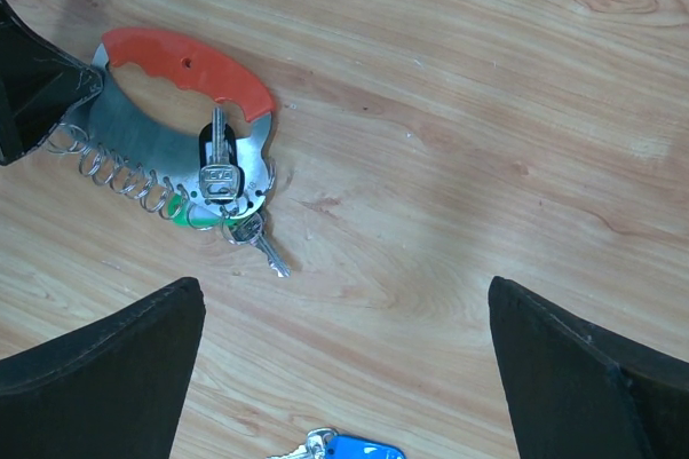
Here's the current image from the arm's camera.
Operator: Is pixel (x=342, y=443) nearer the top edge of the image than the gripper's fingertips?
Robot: No.
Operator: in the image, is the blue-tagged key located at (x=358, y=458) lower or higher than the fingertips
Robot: Lower.
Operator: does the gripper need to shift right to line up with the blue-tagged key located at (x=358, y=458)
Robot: Yes.
